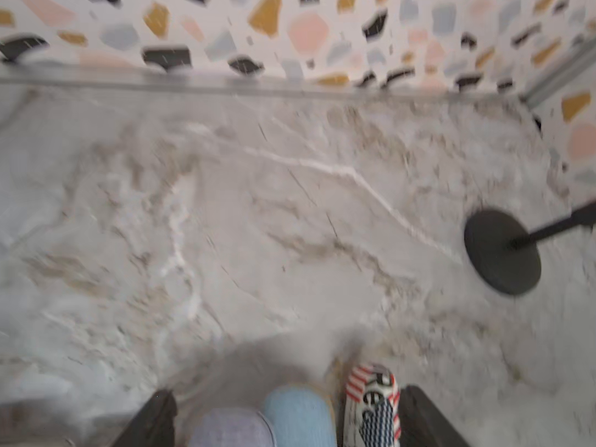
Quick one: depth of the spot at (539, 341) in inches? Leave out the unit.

19.0

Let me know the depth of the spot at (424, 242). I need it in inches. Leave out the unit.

18.6

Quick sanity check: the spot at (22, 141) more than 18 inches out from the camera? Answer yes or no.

No.

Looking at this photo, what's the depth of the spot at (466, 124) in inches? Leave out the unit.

23.2

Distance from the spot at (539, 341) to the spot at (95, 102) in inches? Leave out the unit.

23.1

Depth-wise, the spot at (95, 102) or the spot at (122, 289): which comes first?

spot at (122, 289)

